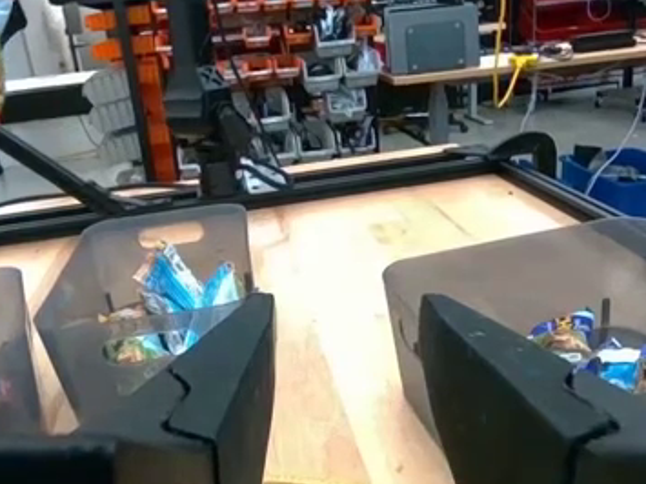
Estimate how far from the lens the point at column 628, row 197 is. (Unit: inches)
101.3 in.

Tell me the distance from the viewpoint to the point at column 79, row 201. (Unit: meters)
0.719 m.

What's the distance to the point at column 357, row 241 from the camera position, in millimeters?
629 mm.

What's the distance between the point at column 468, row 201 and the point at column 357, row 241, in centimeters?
16.4 cm.

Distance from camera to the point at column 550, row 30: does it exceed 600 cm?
No.

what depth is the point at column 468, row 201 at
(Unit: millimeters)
708 mm.

